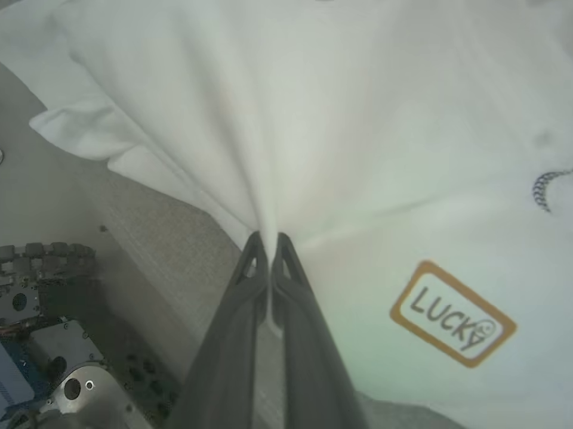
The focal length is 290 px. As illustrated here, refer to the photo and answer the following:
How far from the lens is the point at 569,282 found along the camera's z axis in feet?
0.454

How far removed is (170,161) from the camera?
158mm

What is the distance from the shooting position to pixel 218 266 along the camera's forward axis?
0.555 ft

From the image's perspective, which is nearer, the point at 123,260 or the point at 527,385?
the point at 527,385

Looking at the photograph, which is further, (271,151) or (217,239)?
(217,239)

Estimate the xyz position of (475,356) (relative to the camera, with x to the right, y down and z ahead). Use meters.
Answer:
(0.086, 0.065, 0.142)

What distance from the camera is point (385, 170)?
0.479ft

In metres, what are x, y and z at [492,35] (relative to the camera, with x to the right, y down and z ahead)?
(0.103, -0.090, 0.154)

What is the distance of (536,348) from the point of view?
0.139 meters

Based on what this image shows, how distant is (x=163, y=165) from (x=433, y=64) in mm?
152

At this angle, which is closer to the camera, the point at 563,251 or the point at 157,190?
the point at 563,251

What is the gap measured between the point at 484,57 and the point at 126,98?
184mm

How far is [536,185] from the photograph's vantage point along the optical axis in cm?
14.6

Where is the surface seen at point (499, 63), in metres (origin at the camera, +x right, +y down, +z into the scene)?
(0.104, -0.074, 0.152)

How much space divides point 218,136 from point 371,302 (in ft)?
0.354

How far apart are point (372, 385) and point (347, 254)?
6.4 centimetres

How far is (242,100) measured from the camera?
0.135 m

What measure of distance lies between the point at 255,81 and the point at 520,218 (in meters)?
0.139

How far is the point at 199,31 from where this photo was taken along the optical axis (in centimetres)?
13.9

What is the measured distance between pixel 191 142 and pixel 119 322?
12.8 centimetres

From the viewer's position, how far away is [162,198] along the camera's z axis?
0.587ft
